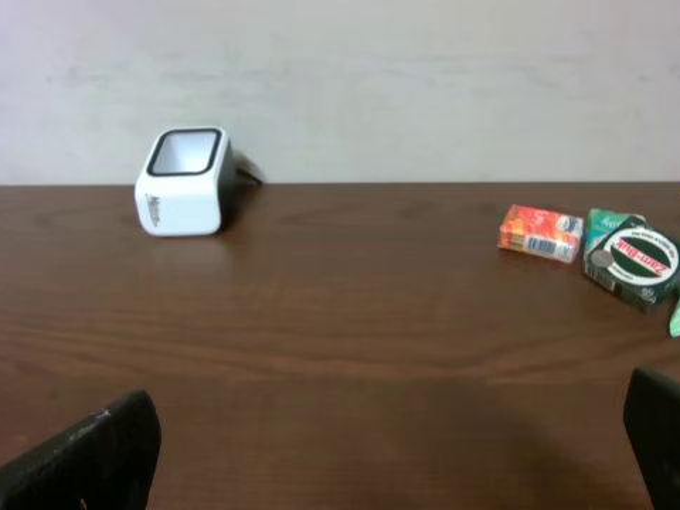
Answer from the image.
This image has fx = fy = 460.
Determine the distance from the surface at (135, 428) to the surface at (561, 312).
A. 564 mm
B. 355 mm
B.
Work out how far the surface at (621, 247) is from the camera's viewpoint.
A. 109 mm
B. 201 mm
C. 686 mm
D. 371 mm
D.
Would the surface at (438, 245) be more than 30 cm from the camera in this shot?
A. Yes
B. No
A.
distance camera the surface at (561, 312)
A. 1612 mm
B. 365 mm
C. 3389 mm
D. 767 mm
B.
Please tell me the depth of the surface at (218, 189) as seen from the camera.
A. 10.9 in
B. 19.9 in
B.
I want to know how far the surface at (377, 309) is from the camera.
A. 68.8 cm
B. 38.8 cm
B.
